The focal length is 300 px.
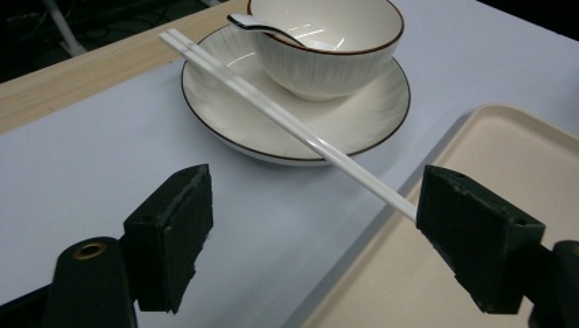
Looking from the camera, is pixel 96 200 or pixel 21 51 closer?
pixel 96 200

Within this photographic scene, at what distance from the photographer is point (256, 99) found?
0.213 m

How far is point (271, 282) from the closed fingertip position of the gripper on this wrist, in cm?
8.9

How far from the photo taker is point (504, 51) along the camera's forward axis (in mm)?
341

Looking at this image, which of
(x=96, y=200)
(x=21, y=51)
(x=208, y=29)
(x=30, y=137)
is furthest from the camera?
(x=21, y=51)

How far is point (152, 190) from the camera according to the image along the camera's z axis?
203mm

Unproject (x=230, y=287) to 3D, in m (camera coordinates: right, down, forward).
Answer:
(-0.035, 0.071, 0.171)

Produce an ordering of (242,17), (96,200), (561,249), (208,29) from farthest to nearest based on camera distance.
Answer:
(208,29)
(96,200)
(242,17)
(561,249)

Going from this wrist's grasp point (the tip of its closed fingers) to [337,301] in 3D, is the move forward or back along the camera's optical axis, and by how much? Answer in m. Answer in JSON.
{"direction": "forward", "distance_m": 0.054}

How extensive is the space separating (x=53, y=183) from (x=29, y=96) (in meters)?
0.114

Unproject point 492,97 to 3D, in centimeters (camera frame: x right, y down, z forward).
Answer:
(20.0, -6.6, 29.0)

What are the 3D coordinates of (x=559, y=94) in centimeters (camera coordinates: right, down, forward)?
(27.4, -7.0, 29.9)

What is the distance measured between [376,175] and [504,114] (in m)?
0.143

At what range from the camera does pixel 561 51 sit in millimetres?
348

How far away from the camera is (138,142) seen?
0.225 meters

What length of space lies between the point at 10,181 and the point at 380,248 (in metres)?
0.252

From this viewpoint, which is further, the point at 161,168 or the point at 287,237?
the point at 161,168

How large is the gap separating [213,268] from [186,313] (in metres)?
0.027

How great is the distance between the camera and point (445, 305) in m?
0.170

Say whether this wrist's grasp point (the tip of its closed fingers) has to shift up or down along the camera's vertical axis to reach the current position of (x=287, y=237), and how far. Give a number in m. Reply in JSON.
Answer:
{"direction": "down", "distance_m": 0.039}

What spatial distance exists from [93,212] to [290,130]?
0.458 feet

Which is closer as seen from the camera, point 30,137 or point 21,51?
point 30,137

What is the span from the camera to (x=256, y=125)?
0.234 metres

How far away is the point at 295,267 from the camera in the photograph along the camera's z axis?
180mm

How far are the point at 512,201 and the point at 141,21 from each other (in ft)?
5.155

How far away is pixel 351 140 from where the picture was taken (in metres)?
0.228

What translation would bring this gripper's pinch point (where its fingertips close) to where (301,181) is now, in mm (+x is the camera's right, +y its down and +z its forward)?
(-1, 5, 103)
